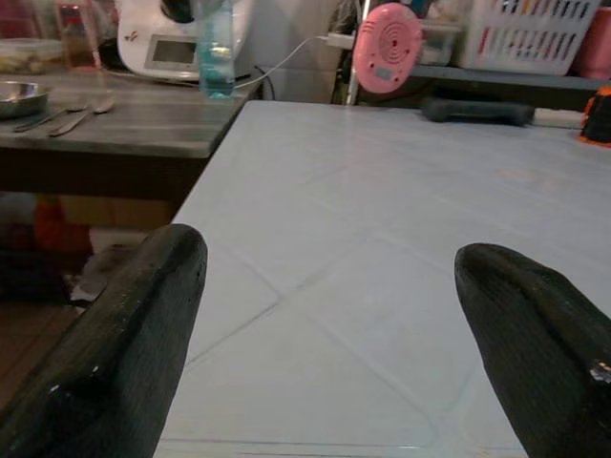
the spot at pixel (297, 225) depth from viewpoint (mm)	330
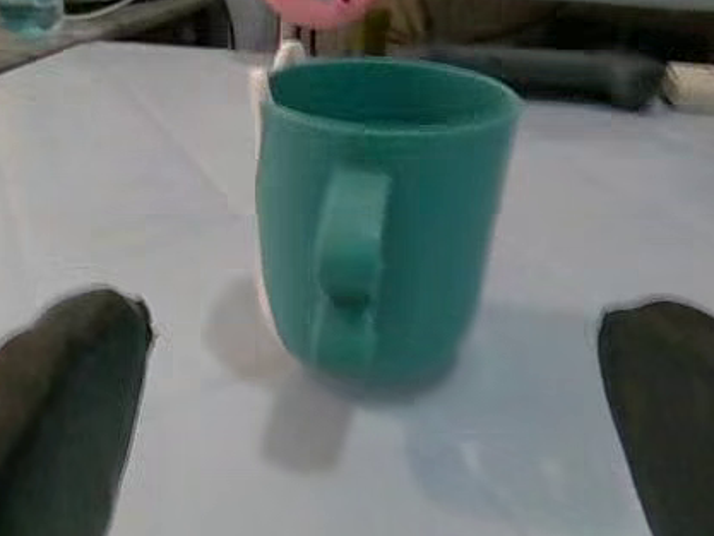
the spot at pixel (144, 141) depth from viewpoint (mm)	454
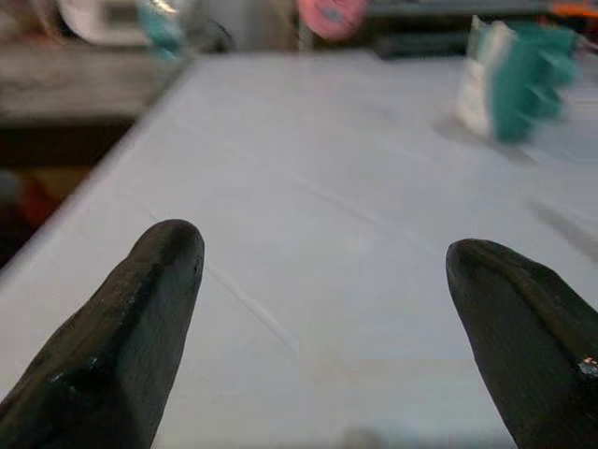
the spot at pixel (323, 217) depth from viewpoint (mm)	267
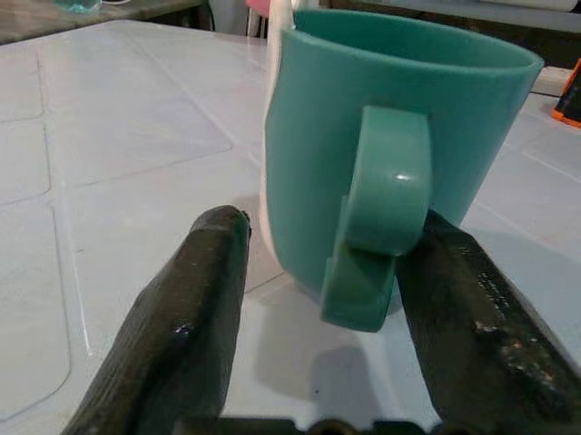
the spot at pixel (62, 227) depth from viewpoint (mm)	163
